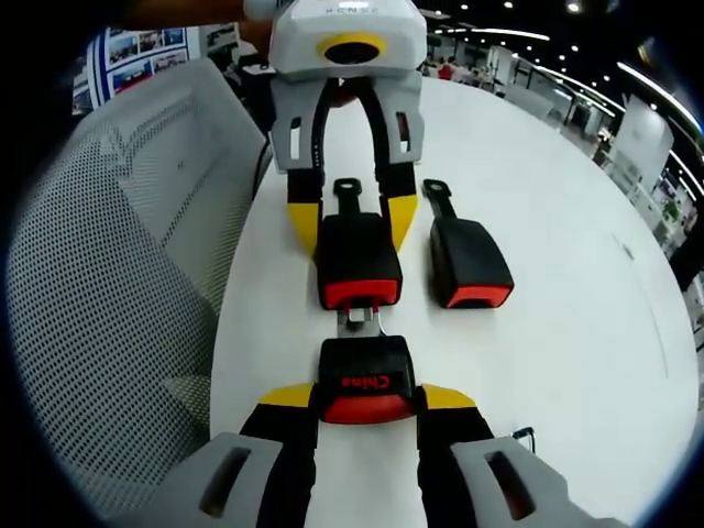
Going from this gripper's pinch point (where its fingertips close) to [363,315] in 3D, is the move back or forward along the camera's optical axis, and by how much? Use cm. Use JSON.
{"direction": "forward", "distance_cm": 2.6}

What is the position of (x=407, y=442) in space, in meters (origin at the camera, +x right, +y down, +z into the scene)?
(0.029, 0.103, 0.112)

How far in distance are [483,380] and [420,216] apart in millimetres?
160

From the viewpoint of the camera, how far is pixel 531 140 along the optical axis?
471mm

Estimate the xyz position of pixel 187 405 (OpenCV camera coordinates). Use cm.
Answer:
(-12.4, 9.6, 11.4)

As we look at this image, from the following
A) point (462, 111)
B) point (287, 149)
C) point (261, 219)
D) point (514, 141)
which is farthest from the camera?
point (462, 111)

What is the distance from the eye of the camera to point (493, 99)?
0.856 meters

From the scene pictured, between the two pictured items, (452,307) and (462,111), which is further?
(462,111)

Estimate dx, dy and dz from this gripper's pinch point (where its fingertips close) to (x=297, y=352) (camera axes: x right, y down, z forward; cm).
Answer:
(-4.5, -0.9, 1.9)

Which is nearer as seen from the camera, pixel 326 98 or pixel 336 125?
pixel 326 98

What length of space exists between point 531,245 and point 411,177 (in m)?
0.172

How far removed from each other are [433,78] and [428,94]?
737mm

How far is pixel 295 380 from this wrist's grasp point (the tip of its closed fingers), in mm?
46

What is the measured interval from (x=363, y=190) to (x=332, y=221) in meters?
0.089

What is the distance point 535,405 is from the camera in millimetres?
117

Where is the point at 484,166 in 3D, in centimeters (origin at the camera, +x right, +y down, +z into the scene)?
(19.8, -16.9, 30.4)

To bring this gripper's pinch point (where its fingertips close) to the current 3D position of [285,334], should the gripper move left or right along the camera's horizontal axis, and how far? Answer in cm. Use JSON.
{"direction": "left", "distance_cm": 5.5}

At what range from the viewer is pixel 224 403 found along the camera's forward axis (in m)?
0.119

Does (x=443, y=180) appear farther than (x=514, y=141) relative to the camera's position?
No

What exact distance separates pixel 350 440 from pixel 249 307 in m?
0.117

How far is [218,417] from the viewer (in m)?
0.113

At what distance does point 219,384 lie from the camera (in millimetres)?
126

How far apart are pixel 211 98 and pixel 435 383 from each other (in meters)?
0.365

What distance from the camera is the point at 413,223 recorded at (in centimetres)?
21.5

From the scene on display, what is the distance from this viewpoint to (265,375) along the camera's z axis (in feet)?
0.439

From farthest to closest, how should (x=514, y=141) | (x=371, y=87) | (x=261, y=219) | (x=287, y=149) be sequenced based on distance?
(x=514, y=141) → (x=261, y=219) → (x=287, y=149) → (x=371, y=87)

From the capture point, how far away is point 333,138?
329 mm
